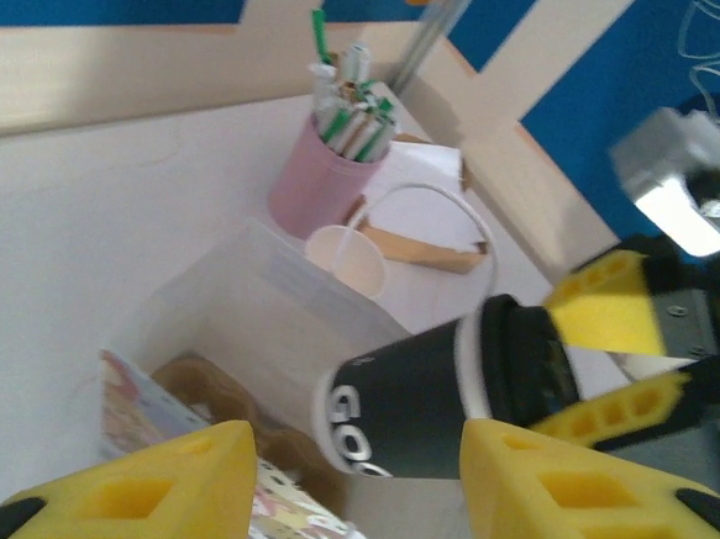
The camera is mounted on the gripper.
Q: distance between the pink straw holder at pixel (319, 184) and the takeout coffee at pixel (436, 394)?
Approx. 0.395 metres
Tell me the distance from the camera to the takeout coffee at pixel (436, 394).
Approx. 0.213 metres
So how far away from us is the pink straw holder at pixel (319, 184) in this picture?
Approx. 0.567 metres
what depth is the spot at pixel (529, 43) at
Approx. 0.779 metres
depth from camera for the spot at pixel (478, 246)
Approx. 0.739 metres
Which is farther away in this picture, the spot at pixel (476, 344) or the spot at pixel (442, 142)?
The spot at pixel (442, 142)
